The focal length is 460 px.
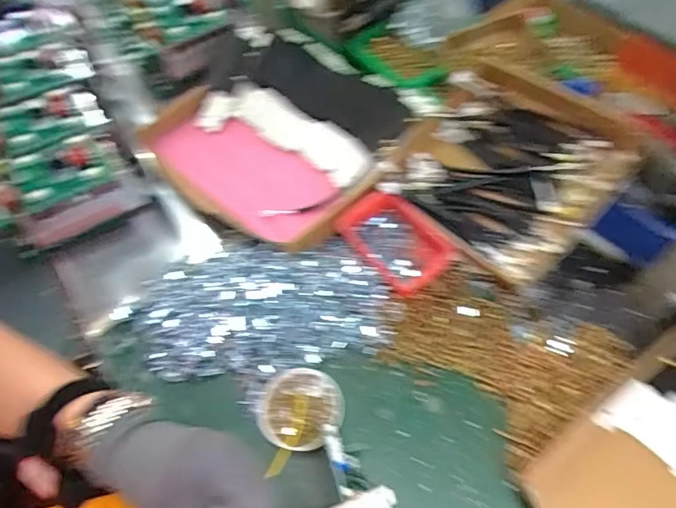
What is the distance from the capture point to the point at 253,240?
0.729 meters

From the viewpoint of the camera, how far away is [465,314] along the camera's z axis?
0.652 metres

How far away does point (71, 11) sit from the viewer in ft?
3.386

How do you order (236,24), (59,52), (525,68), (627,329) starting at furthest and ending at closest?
(236,24), (59,52), (525,68), (627,329)

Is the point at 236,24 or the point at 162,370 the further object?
the point at 236,24

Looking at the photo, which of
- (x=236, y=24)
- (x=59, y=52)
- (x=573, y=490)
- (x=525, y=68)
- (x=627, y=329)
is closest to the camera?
(x=573, y=490)

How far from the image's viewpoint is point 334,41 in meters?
1.017

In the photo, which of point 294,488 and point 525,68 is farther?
point 525,68

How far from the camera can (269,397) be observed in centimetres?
61.1

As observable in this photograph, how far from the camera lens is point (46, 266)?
0.778m

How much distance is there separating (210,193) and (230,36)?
0.421m

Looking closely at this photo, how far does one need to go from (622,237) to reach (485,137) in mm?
251

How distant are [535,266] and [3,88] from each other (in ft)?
3.203

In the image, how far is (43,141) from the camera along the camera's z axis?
0.791m

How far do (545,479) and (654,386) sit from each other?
0.174 m

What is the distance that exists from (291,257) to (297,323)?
103 millimetres

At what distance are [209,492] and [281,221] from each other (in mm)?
486

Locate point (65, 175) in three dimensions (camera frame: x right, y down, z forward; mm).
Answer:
(-444, -128, 747)

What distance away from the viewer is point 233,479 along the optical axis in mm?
333

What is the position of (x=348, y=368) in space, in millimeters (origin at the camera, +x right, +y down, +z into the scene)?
(14, 157, 628)

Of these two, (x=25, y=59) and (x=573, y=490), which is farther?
(x=25, y=59)

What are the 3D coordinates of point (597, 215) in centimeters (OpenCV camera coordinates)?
(35.2, -5.2, 62.1)

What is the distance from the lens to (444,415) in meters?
0.587
